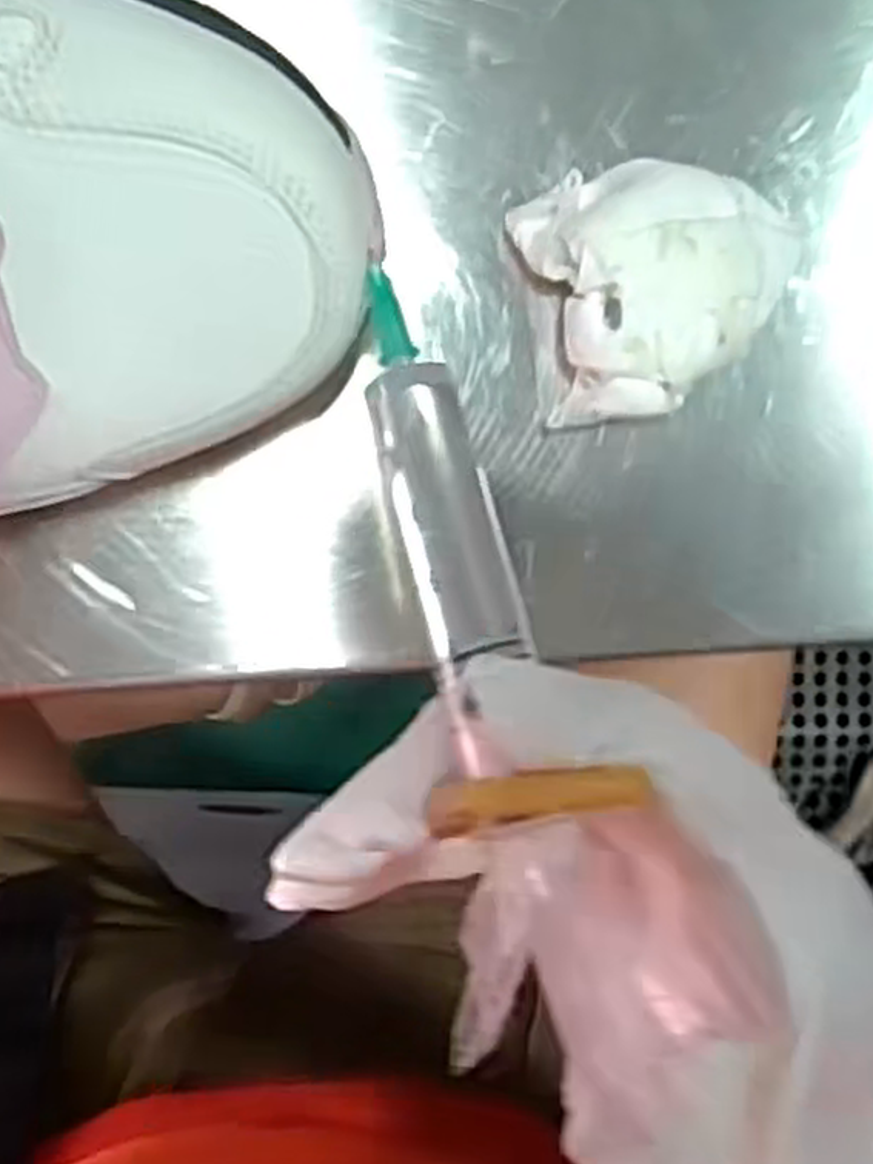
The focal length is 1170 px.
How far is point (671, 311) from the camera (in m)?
0.25
